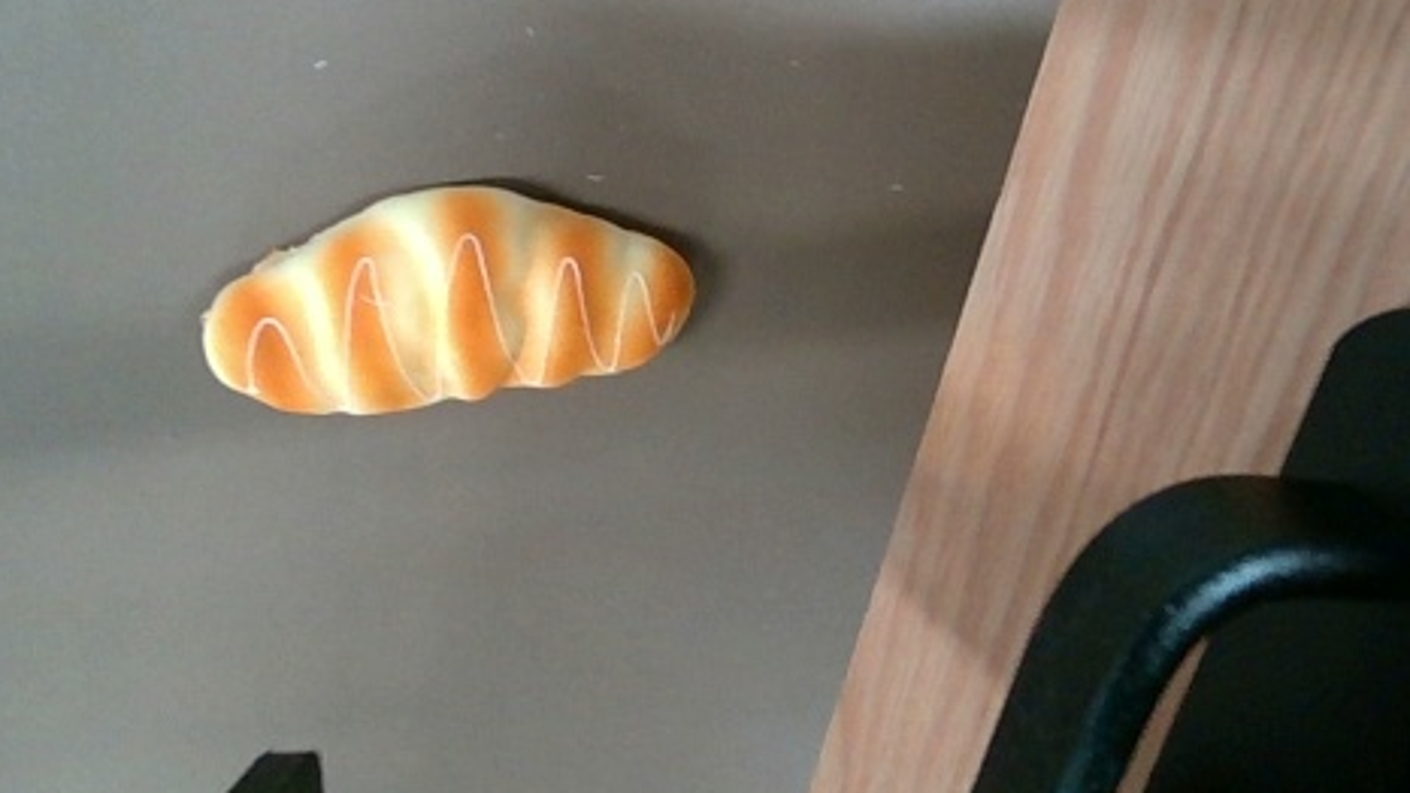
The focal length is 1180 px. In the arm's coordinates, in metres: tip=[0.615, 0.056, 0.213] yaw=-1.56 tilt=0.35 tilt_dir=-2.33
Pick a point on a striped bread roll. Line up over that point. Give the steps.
Striped bread roll: at (452, 301)
Spot straight below the gripper: (529, 277)
Offset right in the image ≈ -0.021 m
Offset up in the image ≈ -0.003 m
Image right, in the arm's axes = (cos(yaw), sin(yaw)) = (cos(-1.56), sin(-1.56)) = (0.011, -1.000)
Image up, in the arm's axes = (-sin(yaw), cos(yaw)) = (1.000, 0.011)
Move = offset right * image right + offset up * image up = -0.021 * (0.011, -1.000) + (-0.003) * (1.000, 0.011) = (-0.003, 0.021) m
Target = tip + move = (0.615, 0.056) + (-0.003, 0.021) = (0.612, 0.077) m
Length of the move = sqrt((-0.003)^2 + 0.021^2) = 0.021 m
Lined up to begin with (within 0.02 m)? 0.021 >= 0.02, so no
